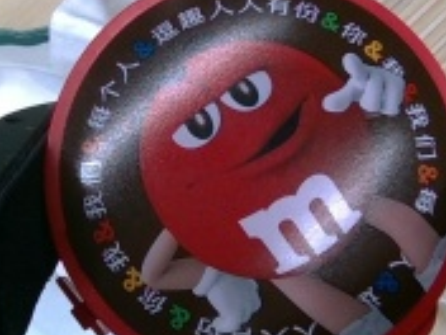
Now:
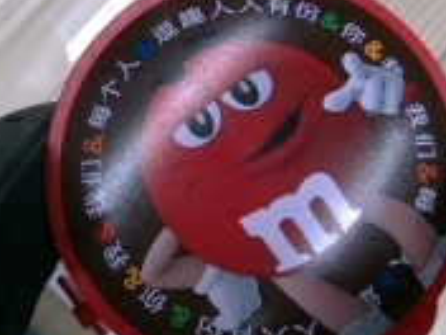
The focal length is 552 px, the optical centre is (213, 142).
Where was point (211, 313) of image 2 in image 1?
moved
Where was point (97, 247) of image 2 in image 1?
on the gripper
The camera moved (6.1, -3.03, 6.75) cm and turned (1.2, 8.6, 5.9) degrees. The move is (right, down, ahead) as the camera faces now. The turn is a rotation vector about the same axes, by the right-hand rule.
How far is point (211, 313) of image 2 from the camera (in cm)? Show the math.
In image 1: it moved, so can't triangulate
Depth by eye ≈ 8.4 cm
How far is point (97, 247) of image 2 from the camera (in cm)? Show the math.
In image 1: it moves with the camera, so can't triangulate
Depth by eye ≈ 8.5 cm
